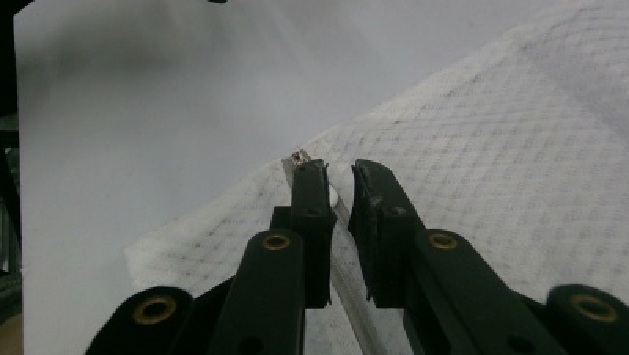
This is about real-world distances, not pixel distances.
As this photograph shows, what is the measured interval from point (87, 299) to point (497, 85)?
209 millimetres

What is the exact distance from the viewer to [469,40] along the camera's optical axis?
0.538ft

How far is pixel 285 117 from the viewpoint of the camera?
17.3cm

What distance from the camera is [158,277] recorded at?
0.500ft

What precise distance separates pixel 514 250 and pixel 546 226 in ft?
0.047

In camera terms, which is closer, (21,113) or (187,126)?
(187,126)

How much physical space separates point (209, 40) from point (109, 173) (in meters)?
0.100

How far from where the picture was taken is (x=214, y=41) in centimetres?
21.3

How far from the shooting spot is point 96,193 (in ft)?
0.611

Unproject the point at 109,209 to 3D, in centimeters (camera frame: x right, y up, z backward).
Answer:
(-10.7, -1.7, -17.9)

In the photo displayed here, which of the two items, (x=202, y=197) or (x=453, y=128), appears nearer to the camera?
(x=453, y=128)

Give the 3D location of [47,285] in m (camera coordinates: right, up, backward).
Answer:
(-0.131, -0.053, -0.169)

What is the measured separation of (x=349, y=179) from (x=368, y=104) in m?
0.043

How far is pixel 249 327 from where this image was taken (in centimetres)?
4.8

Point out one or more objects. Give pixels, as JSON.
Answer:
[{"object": "white mesh laundry bag", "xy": [508, 170]}]

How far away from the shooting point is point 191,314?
0.055 m

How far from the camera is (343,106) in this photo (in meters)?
0.167

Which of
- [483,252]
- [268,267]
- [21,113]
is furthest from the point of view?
[21,113]
